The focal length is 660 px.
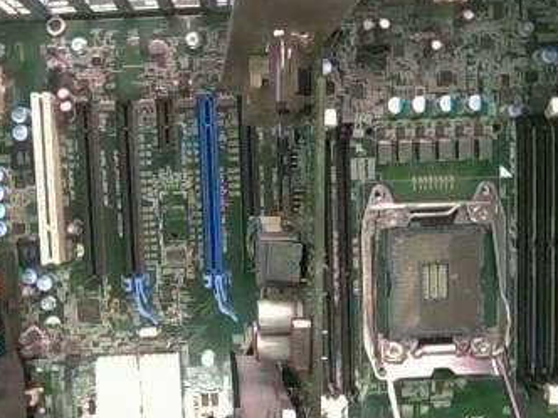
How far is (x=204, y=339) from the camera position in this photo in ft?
1.13

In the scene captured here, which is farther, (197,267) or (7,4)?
(197,267)

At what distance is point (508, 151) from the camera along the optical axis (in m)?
0.35

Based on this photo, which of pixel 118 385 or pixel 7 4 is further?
pixel 118 385

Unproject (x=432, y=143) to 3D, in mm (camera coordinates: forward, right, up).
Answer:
(350, 79, 33)

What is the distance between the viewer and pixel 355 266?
1.146ft

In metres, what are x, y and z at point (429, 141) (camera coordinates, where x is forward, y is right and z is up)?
(0.347, 0.077, 0.034)

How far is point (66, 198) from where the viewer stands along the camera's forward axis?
0.34 m

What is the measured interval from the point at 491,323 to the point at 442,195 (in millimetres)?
73

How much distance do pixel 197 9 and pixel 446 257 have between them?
180 millimetres

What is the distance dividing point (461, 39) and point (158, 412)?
9.80 inches

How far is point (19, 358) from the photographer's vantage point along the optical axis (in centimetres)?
33.3

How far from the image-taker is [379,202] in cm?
35.0

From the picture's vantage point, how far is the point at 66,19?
13.23 inches

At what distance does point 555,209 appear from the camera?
35.6cm

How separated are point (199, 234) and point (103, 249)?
0.164 ft

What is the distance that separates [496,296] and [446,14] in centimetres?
14.9

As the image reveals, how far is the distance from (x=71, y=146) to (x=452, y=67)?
0.20 m

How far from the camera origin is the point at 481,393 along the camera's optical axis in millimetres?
357

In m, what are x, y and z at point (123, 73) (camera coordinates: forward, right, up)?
(0.338, -0.080, 0.070)
